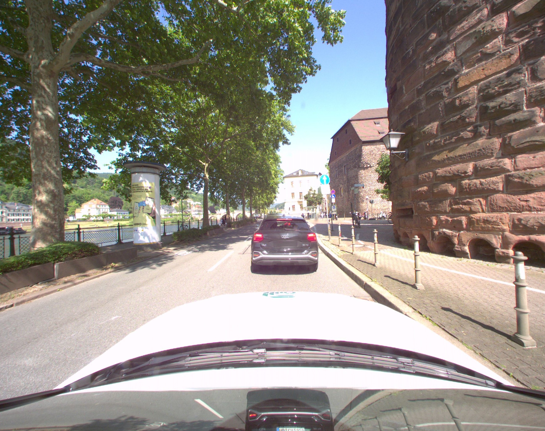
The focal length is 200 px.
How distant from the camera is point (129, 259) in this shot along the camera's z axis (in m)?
7.93

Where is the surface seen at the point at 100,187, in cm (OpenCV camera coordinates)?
(-1569, -232, 1819)

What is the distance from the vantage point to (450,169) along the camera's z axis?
528 centimetres

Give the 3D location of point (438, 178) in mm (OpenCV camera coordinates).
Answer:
(4416, -960, 5547)

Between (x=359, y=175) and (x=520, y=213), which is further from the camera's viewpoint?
(x=359, y=175)

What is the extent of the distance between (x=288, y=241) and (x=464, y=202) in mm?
4441

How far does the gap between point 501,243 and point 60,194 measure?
11733 mm

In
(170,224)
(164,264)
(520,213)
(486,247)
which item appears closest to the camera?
(520,213)

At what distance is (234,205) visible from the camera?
2060 inches

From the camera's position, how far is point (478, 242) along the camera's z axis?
5.17 m

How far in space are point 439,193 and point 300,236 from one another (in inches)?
158

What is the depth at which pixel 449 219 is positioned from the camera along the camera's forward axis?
5.36m

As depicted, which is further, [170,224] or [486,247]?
[170,224]

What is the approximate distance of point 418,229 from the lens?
248 inches

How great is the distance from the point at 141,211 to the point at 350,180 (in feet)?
135

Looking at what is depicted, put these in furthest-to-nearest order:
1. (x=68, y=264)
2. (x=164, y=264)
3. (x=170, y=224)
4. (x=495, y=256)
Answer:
1. (x=170, y=224)
2. (x=164, y=264)
3. (x=68, y=264)
4. (x=495, y=256)

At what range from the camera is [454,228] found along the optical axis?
5314 millimetres

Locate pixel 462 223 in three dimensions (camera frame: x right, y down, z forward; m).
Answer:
(4.66, 0.23, 5.12)

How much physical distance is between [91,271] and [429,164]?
10452 mm

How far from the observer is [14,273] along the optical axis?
4503 millimetres

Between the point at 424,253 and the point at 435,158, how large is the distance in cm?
262

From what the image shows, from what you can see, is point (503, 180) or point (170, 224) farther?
point (170, 224)

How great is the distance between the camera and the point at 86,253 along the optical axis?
6.19m
